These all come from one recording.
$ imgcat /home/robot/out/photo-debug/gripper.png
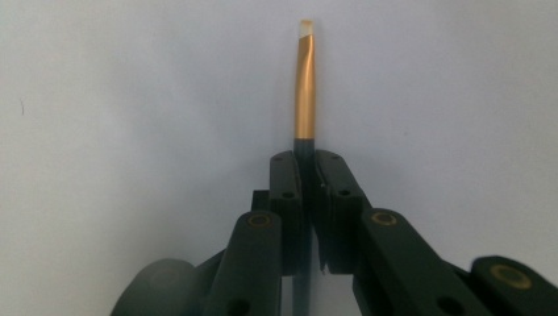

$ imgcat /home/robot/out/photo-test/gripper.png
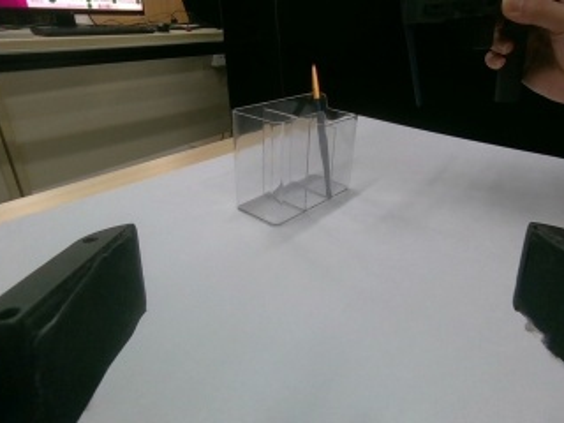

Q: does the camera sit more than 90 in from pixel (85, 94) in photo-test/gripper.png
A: no
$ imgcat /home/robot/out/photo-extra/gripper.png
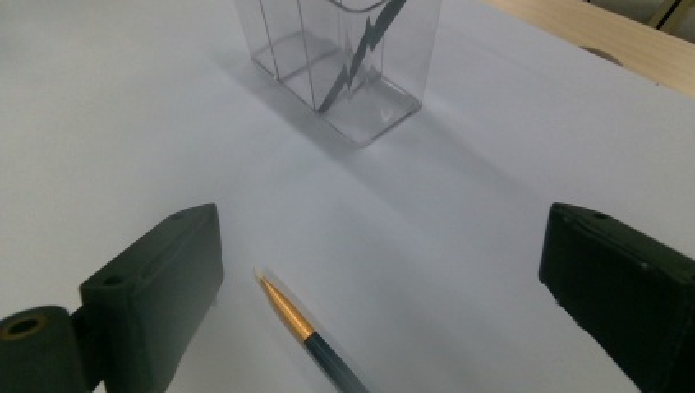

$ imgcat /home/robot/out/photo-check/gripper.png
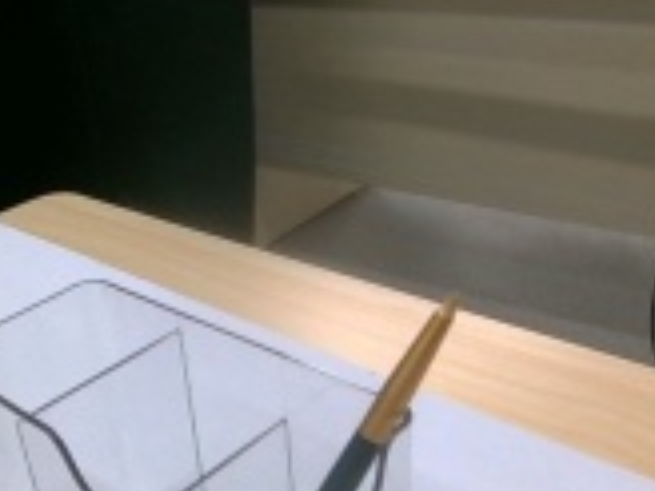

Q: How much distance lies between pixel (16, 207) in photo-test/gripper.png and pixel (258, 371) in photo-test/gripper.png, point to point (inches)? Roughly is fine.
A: 14 in
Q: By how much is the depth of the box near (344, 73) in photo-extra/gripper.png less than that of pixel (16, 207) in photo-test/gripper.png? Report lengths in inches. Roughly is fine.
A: 10 in
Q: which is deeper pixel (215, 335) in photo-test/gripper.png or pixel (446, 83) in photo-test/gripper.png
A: pixel (446, 83) in photo-test/gripper.png
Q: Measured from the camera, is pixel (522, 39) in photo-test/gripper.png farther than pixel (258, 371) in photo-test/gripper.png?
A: yes
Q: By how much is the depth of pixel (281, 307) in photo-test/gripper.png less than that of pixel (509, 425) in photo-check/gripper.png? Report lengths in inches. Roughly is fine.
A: 4 in
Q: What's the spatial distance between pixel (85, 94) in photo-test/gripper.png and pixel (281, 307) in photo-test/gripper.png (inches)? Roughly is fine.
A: 58 in
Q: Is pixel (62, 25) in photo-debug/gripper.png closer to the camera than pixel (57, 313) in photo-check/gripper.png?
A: yes
